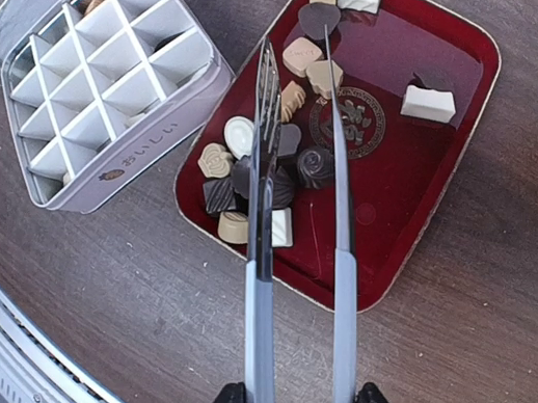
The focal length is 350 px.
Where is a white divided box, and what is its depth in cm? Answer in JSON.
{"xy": [101, 101], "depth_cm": 22.3}
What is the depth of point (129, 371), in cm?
25.9
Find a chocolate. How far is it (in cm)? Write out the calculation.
Pixel: (316, 168)
Endpoints: (316, 146), (316, 188)
Size in the image = 188 - 146 = 42 px
True size ~ 2.8 cm
Distance from the camera = focal length * true size / size in the image = 350 * 2.8 / 42 = 23.3 cm
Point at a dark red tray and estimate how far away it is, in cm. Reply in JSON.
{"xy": [404, 163], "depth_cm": 24.1}
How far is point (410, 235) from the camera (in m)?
0.225
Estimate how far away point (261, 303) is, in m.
0.092
